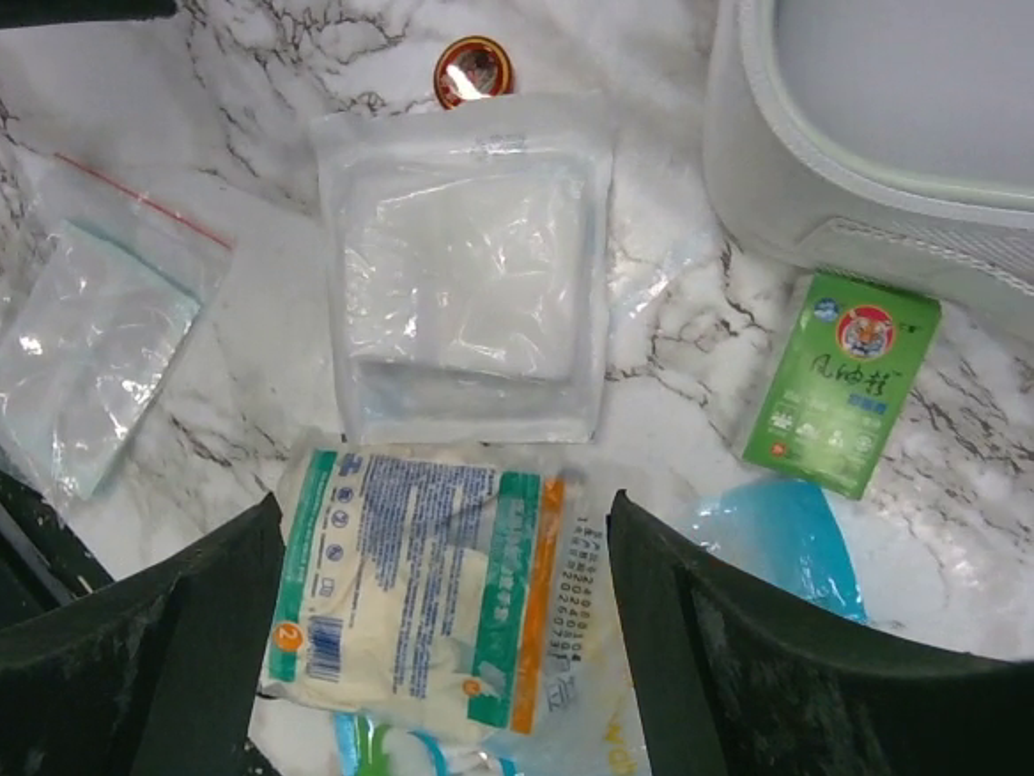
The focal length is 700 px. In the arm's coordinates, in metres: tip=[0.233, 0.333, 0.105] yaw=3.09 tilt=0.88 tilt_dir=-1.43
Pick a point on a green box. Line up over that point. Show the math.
Green box: at (859, 341)
Spot straight below the gripper: (509, 487)
Error right in the picture: about 0.101 m
Error up in the picture: about 0.043 m
Picture right, in the arm's axes = (cos(yaw), sin(yaw)) = (cos(3.09), sin(3.09)) = (-0.999, 0.052)
Picture up, in the arm's axes = (-sin(yaw), cos(yaw)) = (-0.052, -0.999)
Move = error right * picture right + error up * picture up = 0.101 * (-0.999, 0.052) + 0.043 * (-0.052, -0.999) = (-0.103, -0.038) m
New position = tip + move = (0.233, 0.333) + (-0.103, -0.038) = (0.130, 0.295) m
Length of the move = sqrt((-0.103)^2 + (-0.038)^2) = 0.110 m
Lined up before moving (within 0.02 m)? 0.110 >= 0.02, so no
